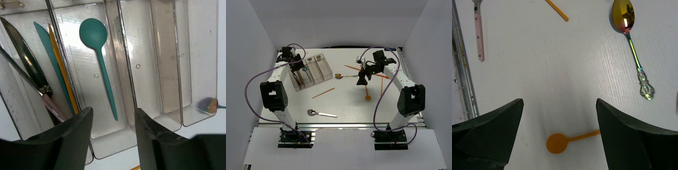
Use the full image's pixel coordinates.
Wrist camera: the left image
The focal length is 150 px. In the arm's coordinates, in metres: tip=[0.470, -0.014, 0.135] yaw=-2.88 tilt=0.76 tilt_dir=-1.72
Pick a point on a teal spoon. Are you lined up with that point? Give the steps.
Teal spoon: pixel (100, 58)
Spot straight below the gripper: (92, 90)
Gap right in the picture ≈ 0.015 m
Gap up in the picture ≈ 0.055 m
Picture right, in the arm's axes = (cos(yaw), sin(yaw)) = (cos(-2.88), sin(-2.88)) = (-0.966, -0.259)
Picture up, in the arm's axes = (-sin(yaw), cos(yaw)) = (0.259, -0.966)
Move = gap right × picture right + gap up × picture up = 0.015 × (-0.966, -0.259) + 0.055 × (0.259, -0.966) = (0.000, -0.057) m
Target = tip + move = (0.470, -0.014) + (0.000, -0.057) = (0.470, -0.071) m
Length of the move = √(0.000² + (-0.057)²) = 0.057 m
Lined up (within 0.02 m)? 0.057 ≥ 0.02, so no
